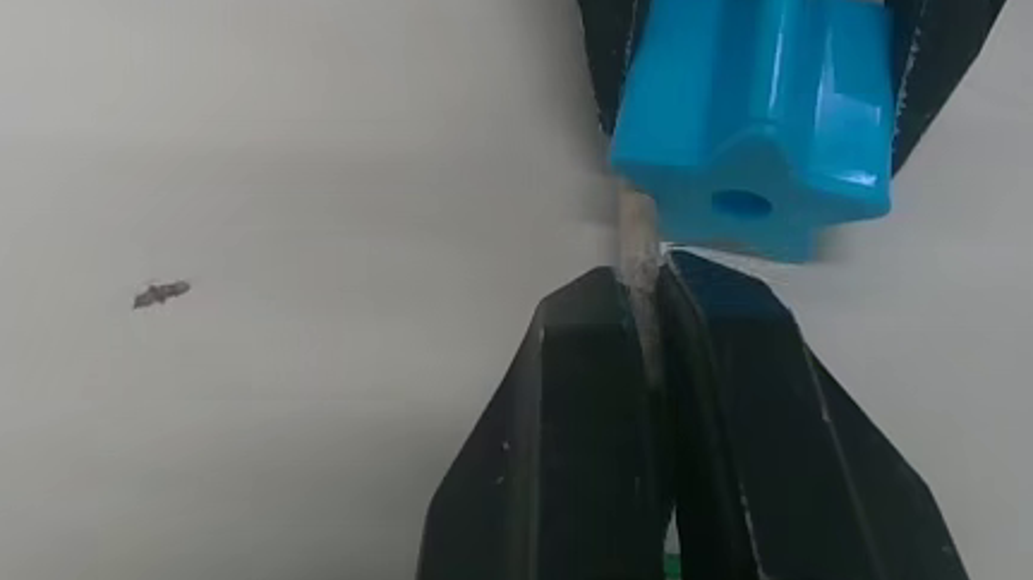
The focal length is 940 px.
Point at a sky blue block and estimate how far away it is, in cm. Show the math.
Position in the image: (758, 94)
Edge pixels: (624, 91), (892, 106)
Size in pixels = √((892 − 624)² + (106 − 91)²) = 268 px
Actual size ≈ 3.1 cm
Distance = focal length × actual size ÷ size in pixels = 940 × 3.1 ÷ 268 = 10.9 cm
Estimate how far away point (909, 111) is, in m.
0.109
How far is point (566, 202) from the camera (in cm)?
12.9
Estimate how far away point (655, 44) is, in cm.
11.7
